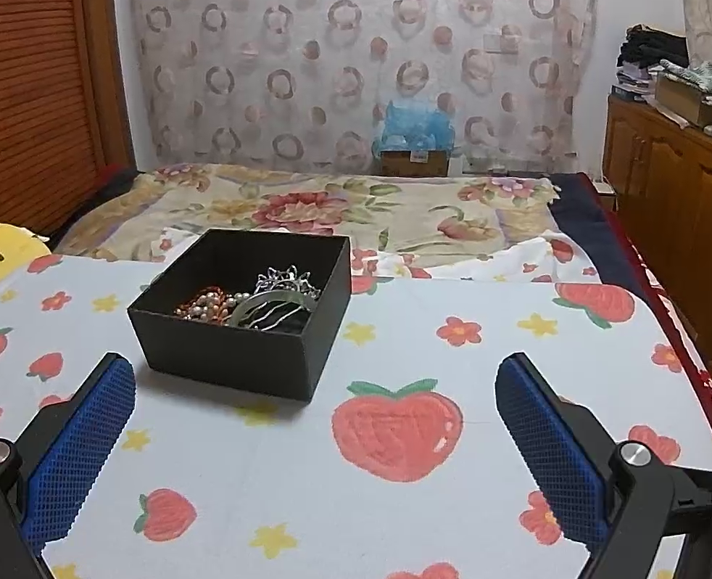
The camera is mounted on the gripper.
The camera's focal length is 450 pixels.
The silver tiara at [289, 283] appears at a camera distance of 36.0cm.
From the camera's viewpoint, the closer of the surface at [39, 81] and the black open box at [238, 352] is the black open box at [238, 352].
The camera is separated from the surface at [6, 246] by 61.6cm.
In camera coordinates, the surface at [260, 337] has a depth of 25.7cm.
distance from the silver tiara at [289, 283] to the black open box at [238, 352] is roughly 10.4cm
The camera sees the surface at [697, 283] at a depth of 121.5cm.
